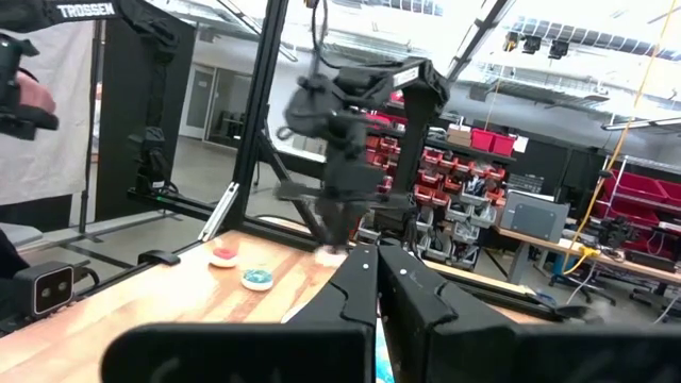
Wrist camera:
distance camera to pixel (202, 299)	49 cm.
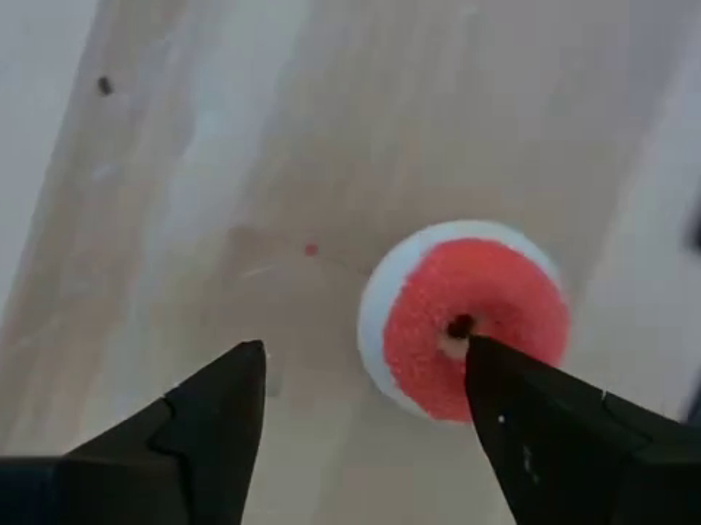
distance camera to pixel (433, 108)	13 cm.
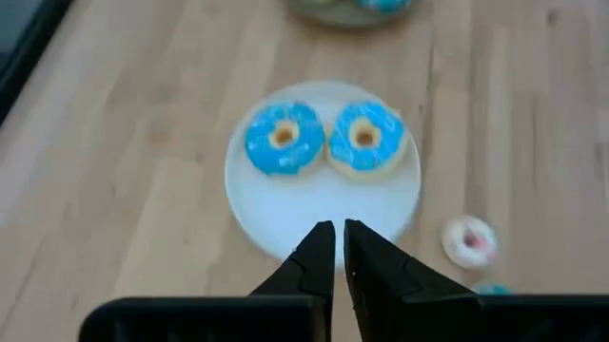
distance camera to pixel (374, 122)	31 cm.
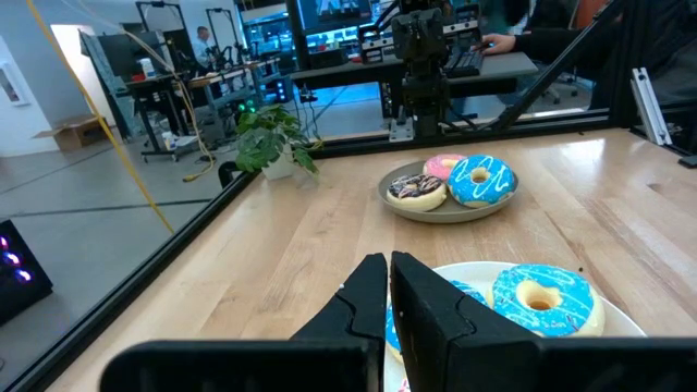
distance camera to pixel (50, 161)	499 cm.
